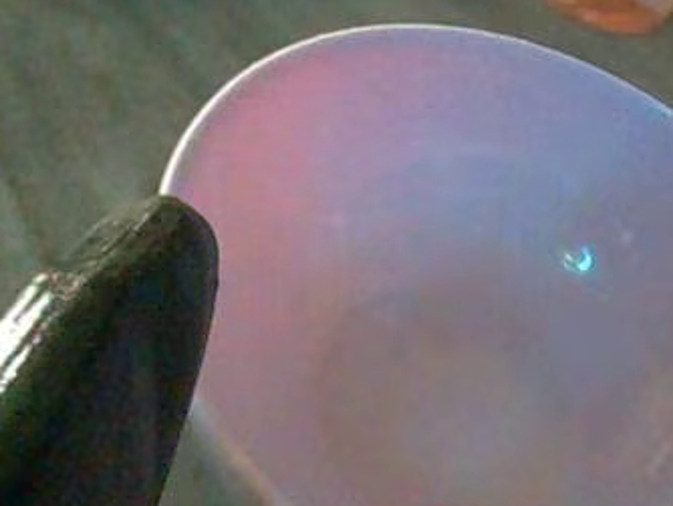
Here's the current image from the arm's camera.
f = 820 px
Please report the distance between the lens and the lilac bowl at (500, 329). (Unit: centimeters)
19.4

How far does the camera sit from pixel (107, 335) (centimeters)?
7.3

Could you estimate how far pixel (45, 172) is from the camera (centimeters)?
20.4

Of pixel (131, 327) and pixel (599, 476), is the latter farther from the camera? Reply YES or NO.
YES

How much distance separates the camera from pixel (416, 111) (centimeters)?
17.6

